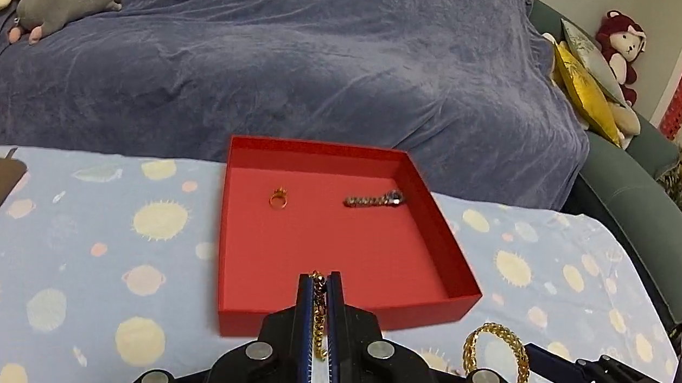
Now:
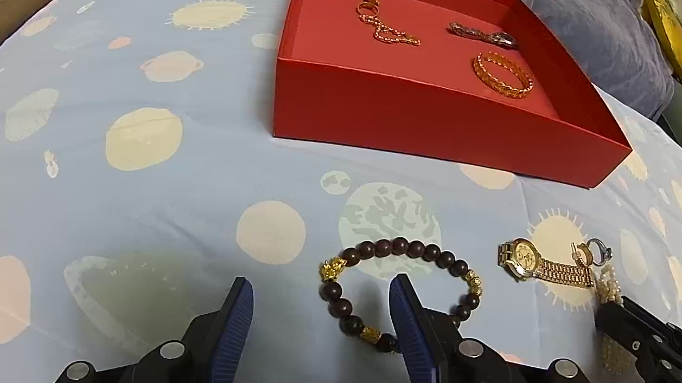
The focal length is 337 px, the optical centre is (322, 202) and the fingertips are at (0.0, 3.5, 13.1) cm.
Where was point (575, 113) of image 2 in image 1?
[446, 265]
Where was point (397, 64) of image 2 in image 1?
[301, 258]
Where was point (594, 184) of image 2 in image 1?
[460, 317]
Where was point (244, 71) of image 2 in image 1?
[194, 283]
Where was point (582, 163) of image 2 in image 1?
[447, 310]
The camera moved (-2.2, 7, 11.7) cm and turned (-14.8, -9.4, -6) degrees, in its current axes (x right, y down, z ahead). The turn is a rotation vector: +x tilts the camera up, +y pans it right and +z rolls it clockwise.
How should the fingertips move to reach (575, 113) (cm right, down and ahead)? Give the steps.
In image 1: (446, 265)
Lens distortion: too large to triangulate
Depth ≈ 21.8 cm
Right of the camera ≈ 21.3 cm
Down from the camera ≈ -7.5 cm
Offset = (right, down, depth) - fingertips = (21.3, -7.5, 21.8) - (0.0, 3.5, 13.1) = (21.3, -11.0, 8.7) cm
Between the fingers? no
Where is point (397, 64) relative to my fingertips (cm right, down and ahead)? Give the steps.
In image 1: (301, 258)
Lens distortion: too large to triangulate
Depth ≈ 23.1 cm
Right of the camera ≈ 5.6 cm
Down from the camera ≈ -10.3 cm
Offset = (right, down, depth) - fingertips = (5.6, -10.3, 23.1) - (0.0, 3.5, 13.1) = (5.6, -13.8, 10.0) cm
Between the fingers? no
